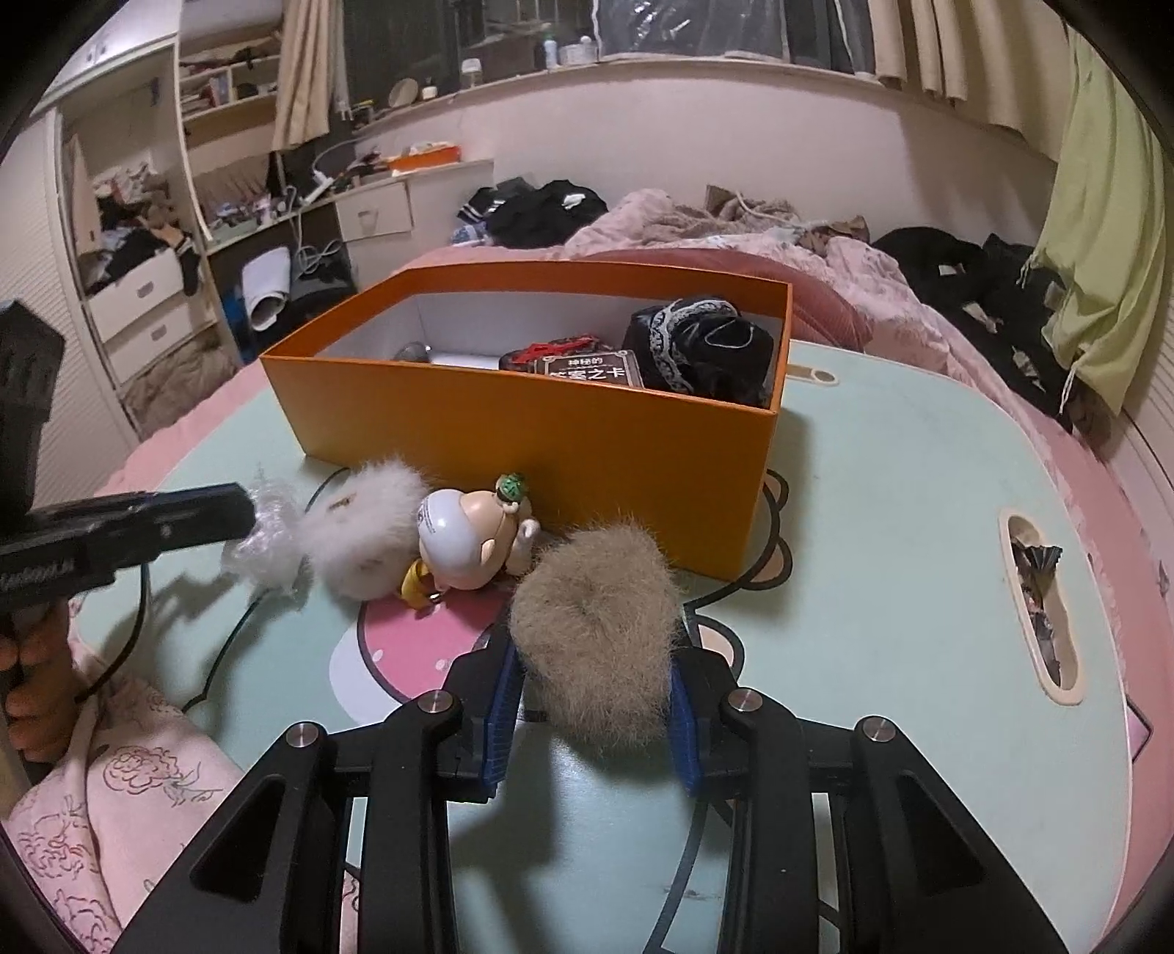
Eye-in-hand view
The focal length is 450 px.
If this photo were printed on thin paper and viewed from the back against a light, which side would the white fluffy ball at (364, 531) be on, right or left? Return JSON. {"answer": "right"}
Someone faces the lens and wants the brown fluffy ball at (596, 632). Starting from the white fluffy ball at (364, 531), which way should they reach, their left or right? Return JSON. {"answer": "left"}
